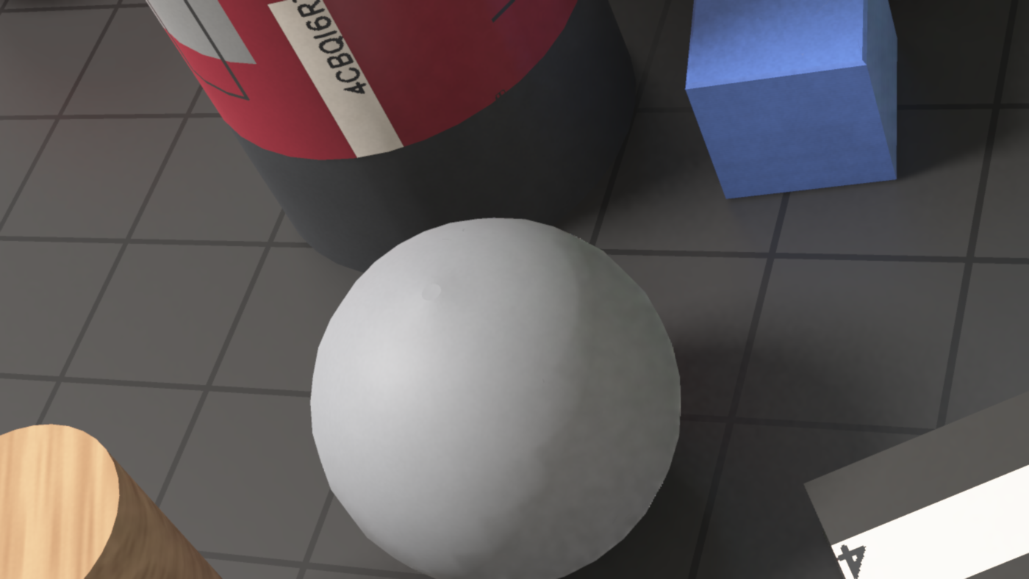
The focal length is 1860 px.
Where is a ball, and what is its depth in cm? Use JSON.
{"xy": [495, 402], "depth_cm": 30.3}
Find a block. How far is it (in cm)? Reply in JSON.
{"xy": [794, 92], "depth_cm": 36.4}
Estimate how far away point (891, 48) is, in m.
0.394
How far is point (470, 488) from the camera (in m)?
0.306
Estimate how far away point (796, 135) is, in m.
0.374
